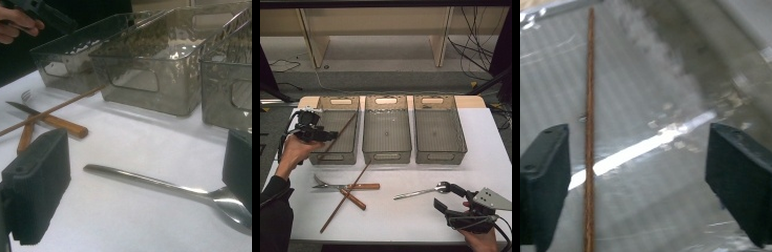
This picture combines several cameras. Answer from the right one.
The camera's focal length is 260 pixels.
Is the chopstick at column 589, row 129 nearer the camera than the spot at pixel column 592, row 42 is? yes
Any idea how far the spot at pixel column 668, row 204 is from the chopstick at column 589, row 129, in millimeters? about 82 mm
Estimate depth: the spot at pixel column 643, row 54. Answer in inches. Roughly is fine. about 9 in
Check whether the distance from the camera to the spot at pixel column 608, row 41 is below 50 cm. yes
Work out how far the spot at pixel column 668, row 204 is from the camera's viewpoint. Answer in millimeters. about 190 mm
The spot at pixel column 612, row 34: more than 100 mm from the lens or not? yes
